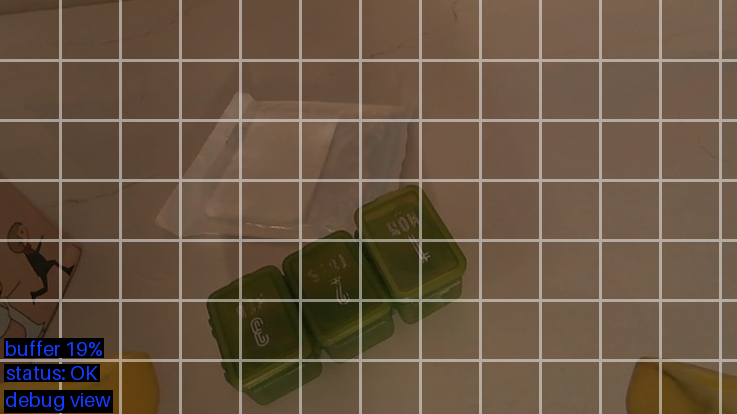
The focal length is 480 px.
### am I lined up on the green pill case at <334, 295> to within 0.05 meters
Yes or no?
yes

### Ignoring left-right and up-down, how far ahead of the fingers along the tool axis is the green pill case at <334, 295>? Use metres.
0.067 meters

